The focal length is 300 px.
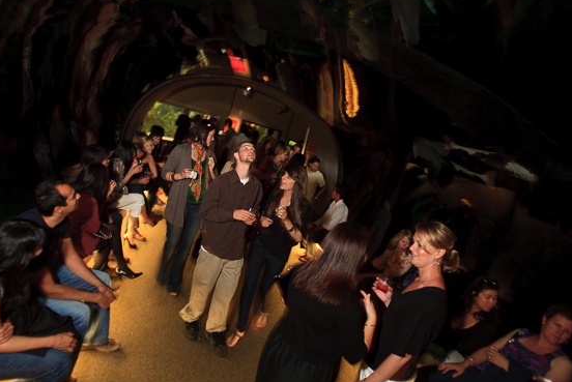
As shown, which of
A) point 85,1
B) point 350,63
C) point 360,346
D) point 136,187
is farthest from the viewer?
point 136,187

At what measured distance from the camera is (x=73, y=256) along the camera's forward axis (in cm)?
252

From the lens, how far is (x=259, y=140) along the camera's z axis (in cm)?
889

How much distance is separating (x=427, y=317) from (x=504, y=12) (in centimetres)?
255

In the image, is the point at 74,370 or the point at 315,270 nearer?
the point at 315,270

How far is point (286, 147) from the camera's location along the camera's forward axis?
5.85 metres

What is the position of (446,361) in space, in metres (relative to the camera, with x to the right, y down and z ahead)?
(1.73, 1.84, 3.40)

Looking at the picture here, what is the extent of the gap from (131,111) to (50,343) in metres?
3.62

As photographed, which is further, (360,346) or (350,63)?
(350,63)

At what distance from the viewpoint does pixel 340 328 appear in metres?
1.84

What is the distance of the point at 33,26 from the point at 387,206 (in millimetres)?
4549

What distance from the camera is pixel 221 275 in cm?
311

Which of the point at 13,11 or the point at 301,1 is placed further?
the point at 301,1

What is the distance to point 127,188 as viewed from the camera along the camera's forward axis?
4.57 meters

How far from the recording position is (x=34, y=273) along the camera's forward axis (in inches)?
87.2

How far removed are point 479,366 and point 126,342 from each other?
3.38m

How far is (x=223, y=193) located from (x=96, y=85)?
8.28 feet

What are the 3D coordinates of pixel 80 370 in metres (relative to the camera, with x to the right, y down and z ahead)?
(-1.80, 1.56, 2.68)

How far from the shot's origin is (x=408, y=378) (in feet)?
7.52

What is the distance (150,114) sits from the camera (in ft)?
25.7

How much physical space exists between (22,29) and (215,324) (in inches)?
129

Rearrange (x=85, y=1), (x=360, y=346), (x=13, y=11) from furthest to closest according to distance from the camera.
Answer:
(x=85, y=1)
(x=13, y=11)
(x=360, y=346)

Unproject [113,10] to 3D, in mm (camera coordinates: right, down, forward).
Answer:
(-1880, -1966, 3118)
